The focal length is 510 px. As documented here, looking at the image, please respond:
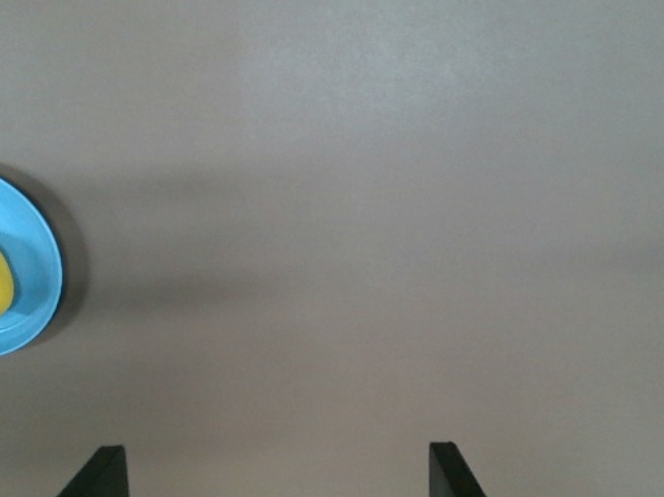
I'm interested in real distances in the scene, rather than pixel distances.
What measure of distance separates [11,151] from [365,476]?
20.48 inches

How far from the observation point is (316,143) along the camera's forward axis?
49.9 centimetres

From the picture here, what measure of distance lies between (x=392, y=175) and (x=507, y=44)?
161 mm

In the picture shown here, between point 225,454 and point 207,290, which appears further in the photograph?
point 225,454

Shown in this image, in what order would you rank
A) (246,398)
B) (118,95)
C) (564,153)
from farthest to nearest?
(246,398) → (564,153) → (118,95)

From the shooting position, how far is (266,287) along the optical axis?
53.3cm

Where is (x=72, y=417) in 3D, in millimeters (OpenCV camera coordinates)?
(-290, 188, 552)

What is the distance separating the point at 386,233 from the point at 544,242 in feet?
0.56

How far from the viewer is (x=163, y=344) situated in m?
0.54

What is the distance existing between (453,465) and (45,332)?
1.696 feet

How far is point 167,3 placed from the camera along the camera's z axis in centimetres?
45.5

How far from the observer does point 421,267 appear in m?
0.54

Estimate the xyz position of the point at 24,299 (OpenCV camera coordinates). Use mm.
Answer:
(-308, 51, 497)

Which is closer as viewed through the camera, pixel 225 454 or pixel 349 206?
pixel 349 206

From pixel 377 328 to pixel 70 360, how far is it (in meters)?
0.33

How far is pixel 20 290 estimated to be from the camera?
1.624ft

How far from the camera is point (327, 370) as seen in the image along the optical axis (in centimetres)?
56.4

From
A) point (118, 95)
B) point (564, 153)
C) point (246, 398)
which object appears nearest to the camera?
point (118, 95)

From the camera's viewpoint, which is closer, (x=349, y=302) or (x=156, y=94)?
(x=156, y=94)

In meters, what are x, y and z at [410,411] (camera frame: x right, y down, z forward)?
(0.090, 0.189, 0.588)

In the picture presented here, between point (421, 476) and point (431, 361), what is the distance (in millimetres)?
155

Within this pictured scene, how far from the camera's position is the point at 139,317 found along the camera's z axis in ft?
1.74

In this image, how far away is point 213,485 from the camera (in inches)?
23.28
